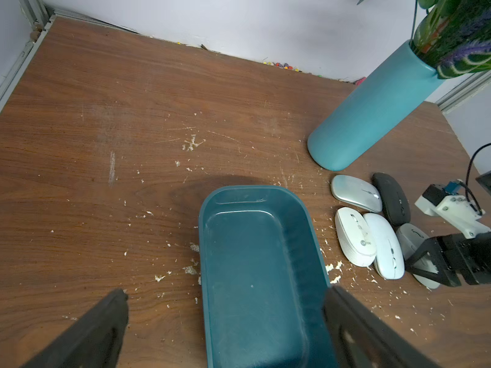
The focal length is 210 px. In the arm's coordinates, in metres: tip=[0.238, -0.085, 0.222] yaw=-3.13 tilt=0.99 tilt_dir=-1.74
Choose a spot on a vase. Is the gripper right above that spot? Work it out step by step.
Vase: pixel (402, 81)
Going straight down, the gripper lands at: (181, 300)
Gap right in the picture ≈ 0.254 m
Gap up in the picture ≈ 0.240 m
Picture right, in the arm's axes = (cos(yaw), sin(yaw)) = (cos(-3.13), sin(-3.13)) = (-1.000, -0.012)
Picture up, in the arm's axes = (-sin(yaw), cos(yaw)) = (0.012, -1.000)
Move = gap right × picture right + gap up × picture up = 0.254 × (-1.000, -0.012) + 0.240 × (0.012, -1.000) = (-0.251, -0.243) m
New position = tip + move = (0.238, -0.085) + (-0.251, -0.243) = (-0.013, -0.328) m
Distance to move = √((-0.251)² + (-0.243)²) = 0.349 m
Lined up (within 0.02 m)? 0.349 ≥ 0.02, so no
